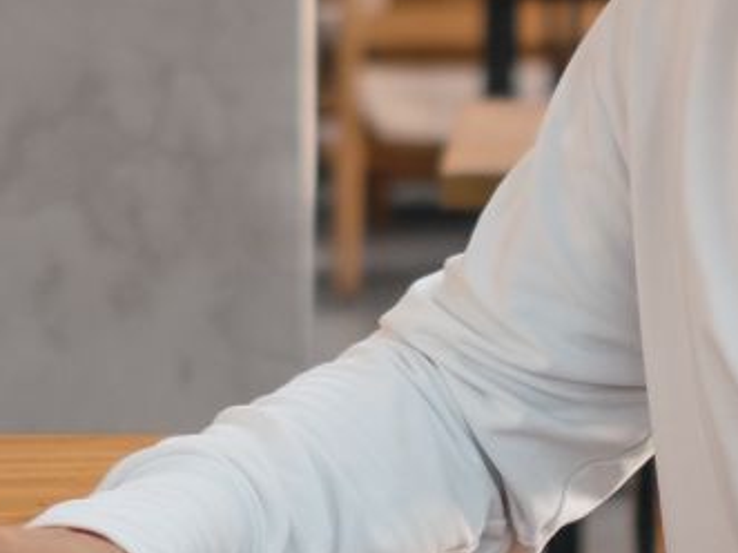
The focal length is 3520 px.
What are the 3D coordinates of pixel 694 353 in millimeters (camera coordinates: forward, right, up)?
(1298, 120, -28)

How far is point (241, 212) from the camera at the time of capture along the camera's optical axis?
291 centimetres

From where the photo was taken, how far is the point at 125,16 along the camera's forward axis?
2.87 m

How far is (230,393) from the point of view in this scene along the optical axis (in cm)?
295

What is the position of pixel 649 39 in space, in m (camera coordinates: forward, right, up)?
(1.37, 0.11, 0.09)

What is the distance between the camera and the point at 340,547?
1.29 m

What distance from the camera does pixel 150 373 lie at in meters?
2.95

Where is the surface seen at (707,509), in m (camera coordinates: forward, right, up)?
(1.31, 0.13, -0.09)

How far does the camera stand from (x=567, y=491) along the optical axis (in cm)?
143

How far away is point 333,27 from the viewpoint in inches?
280

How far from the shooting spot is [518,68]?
23.0ft

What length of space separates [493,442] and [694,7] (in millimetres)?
191

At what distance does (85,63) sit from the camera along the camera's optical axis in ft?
9.45

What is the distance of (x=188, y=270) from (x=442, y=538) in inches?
62.8
